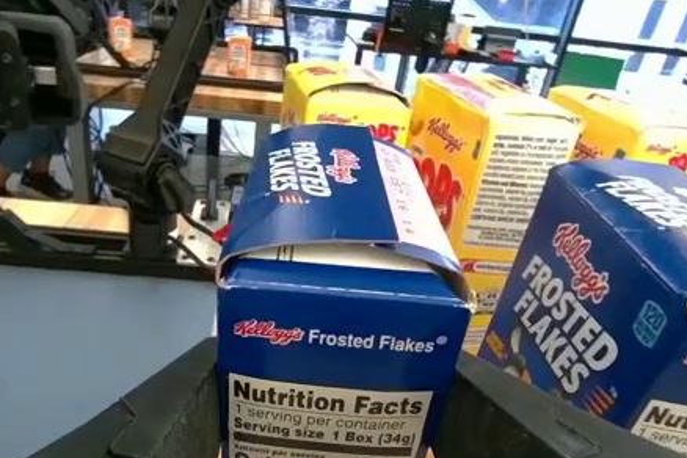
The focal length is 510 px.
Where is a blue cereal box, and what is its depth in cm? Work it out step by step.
Position in the image: (345, 311)
Opposite edges: (218, 344), (460, 344)
Size in pixels = 460 - 218 = 242 px
True size: about 3.9 cm
Depth = focal length * true size / size in pixels = 510 * 3.9 / 242 = 8.2 cm
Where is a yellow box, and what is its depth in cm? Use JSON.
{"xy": [628, 132], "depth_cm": 21.2}
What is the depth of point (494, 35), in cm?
404.3
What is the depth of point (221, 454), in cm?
9.7
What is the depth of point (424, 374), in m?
0.085
